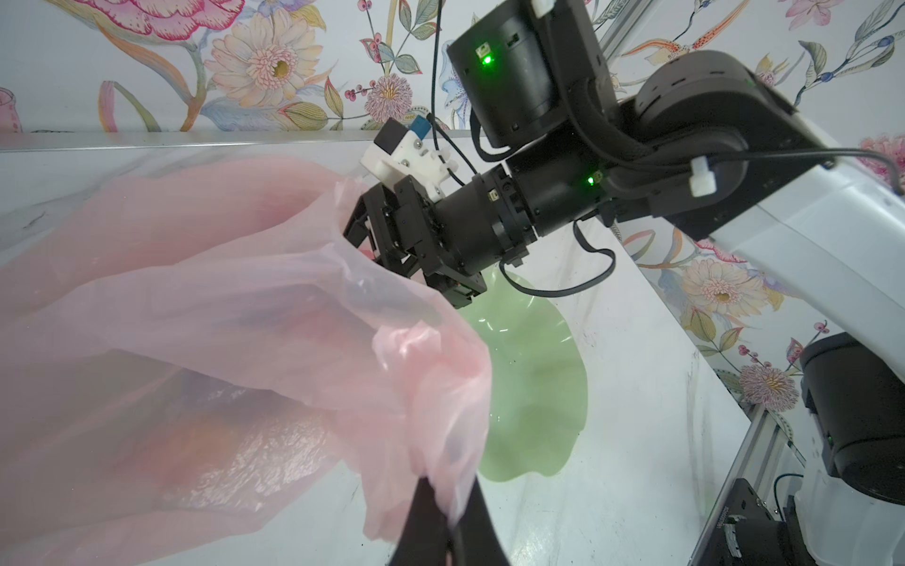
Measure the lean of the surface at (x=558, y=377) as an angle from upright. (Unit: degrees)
~33°
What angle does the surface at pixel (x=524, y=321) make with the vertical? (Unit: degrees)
~32°
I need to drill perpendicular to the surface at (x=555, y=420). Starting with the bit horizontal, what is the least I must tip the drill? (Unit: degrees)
~31°
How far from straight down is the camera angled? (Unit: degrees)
~39°
